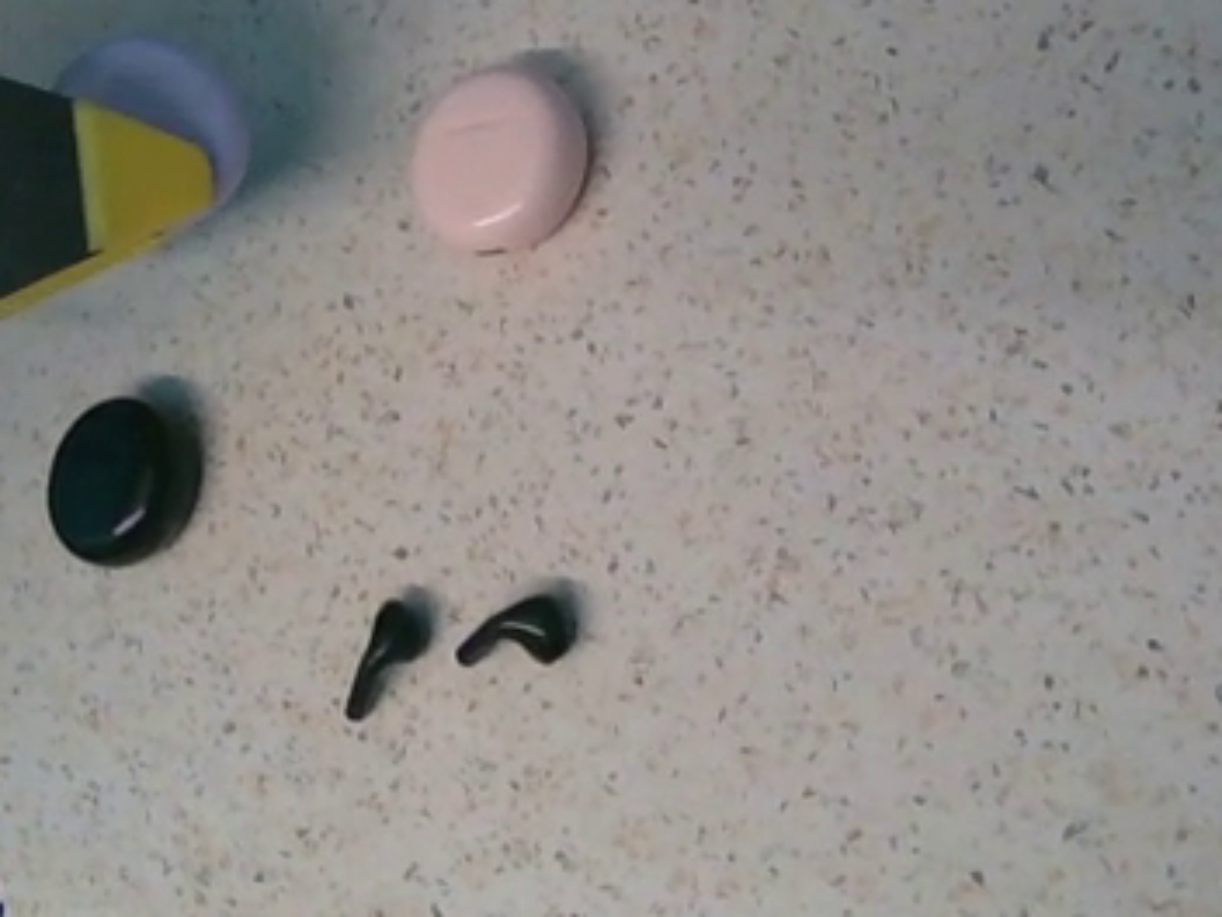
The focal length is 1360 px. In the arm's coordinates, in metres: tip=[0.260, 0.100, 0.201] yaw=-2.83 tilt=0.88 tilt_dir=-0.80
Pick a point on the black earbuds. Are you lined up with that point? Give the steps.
Black earbuds: pixel (387, 654)
Where the gripper would land, going straight down: (1128, 809)
Offset right in the picture ~ -0.168 m
Offset up in the picture ~ 0.036 m
Picture right, in the arm's axes = (cos(yaw), sin(yaw)) = (cos(-2.83), sin(-2.83)) = (-0.952, -0.307)
Picture up, in the arm's axes = (-sin(yaw), cos(yaw)) = (0.307, -0.952)
Move = offset right * picture right + offset up * picture up = -0.168 * (-0.952, -0.307) + 0.036 * (0.307, -0.952) = (0.171, 0.017) m
Target = tip + move = (0.260, 0.100) + (0.171, 0.017) = (0.431, 0.117) m
Distance to move = sqrt(0.171**2 + 0.017**2) = 0.172 m
Lined up (within 0.02 m)? 0.172 >= 0.02, so no
